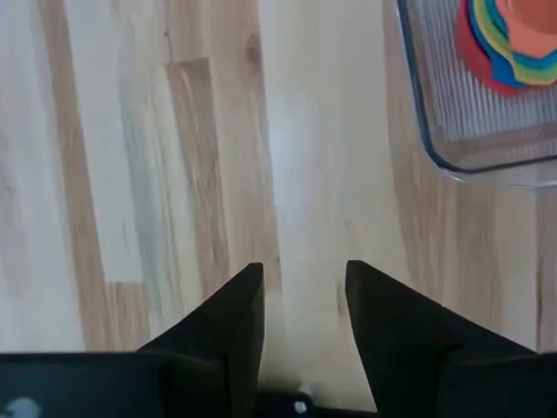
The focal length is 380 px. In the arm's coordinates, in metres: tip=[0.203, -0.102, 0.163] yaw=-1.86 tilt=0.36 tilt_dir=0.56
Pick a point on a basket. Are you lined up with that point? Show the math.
Basket: pixel (498, 151)
Where the gripper would land: (350, 212)
Error right in the image ~ 0.097 m
Error up in the image ~ 0.043 m
Image right, in the arm's axes = (cos(yaw), sin(yaw)) = (cos(-1.86), sin(-1.86)) = (-0.285, -0.958)
Image up, in the arm's axes = (-sin(yaw), cos(yaw)) = (0.958, -0.285)
Move = error right * image right + error up * image up = 0.097 * (-0.285, -0.958) + 0.043 * (0.958, -0.285) = (0.014, -0.105) m
New position = tip + move = (0.203, -0.102) + (0.014, -0.105) = (0.217, -0.207) m
Length of the move = sqrt(0.014**2 + (-0.105)**2) = 0.106 m
Lined up (within 0.02 m)? 0.106 >= 0.02, so no
